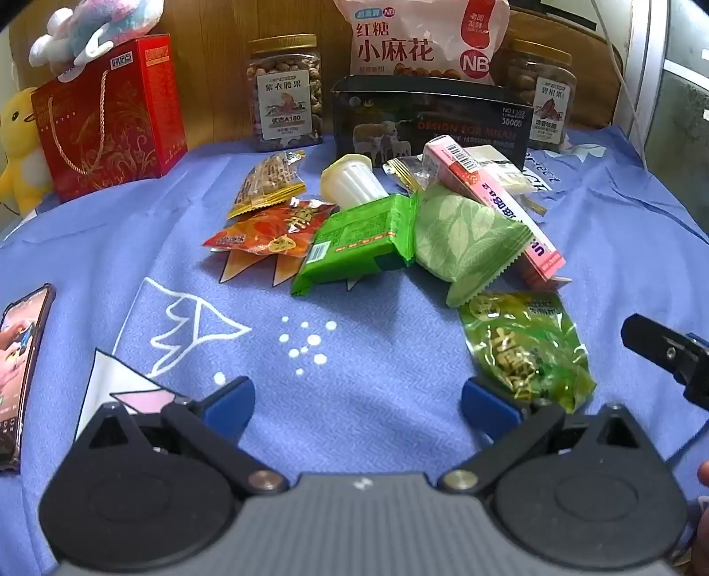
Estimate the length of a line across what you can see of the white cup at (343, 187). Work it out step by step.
Real size ~ 4.1 cm
Edge pixels: (323, 198), (372, 172)
Size in pixels = sqrt((372 - 323)**2 + (198 - 172)**2) = 55 px
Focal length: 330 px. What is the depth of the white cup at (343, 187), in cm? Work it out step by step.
Depth = focal length * real size / size in pixels = 330 * 4.1 / 55 = 24.6 cm
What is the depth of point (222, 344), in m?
0.163
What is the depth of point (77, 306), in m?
0.178
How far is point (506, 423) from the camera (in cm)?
10.5
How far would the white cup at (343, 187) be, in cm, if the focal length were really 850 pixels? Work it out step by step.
Depth = focal length * real size / size in pixels = 850 * 4.1 / 55 = 63.4 cm
